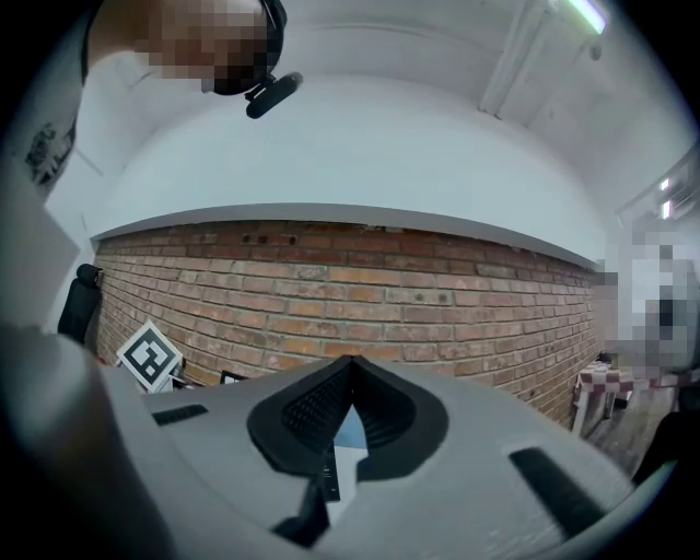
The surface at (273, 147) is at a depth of 541 mm.
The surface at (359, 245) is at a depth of 562 mm.
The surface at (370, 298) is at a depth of 509 mm.
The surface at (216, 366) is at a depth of 427 mm.
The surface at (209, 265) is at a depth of 538 mm.
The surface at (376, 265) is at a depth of 541 mm.
